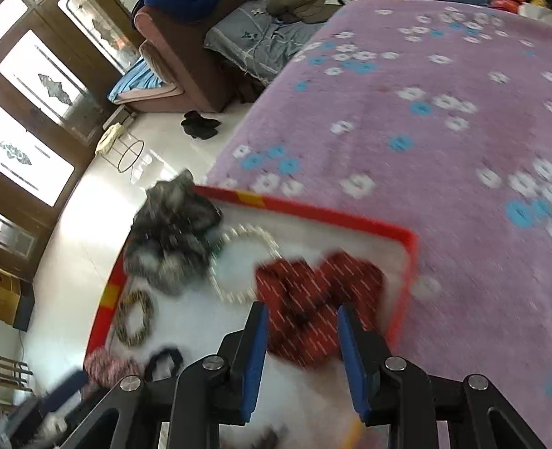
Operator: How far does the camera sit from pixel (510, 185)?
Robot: It's 171 millimetres away.
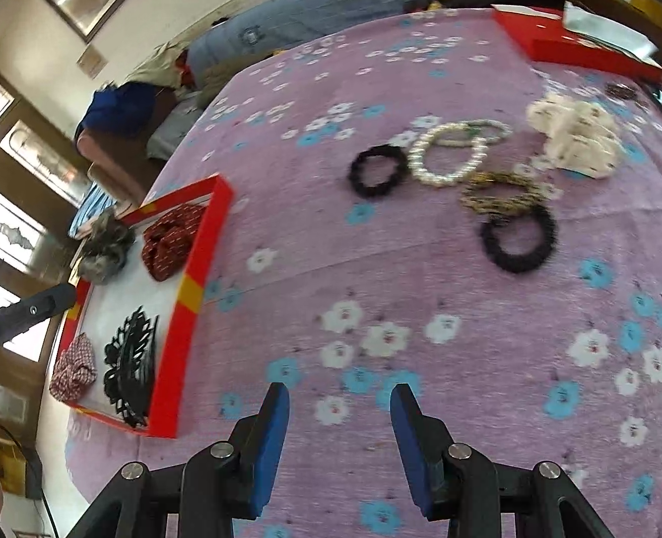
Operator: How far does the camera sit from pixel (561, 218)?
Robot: It's 171 millimetres away.
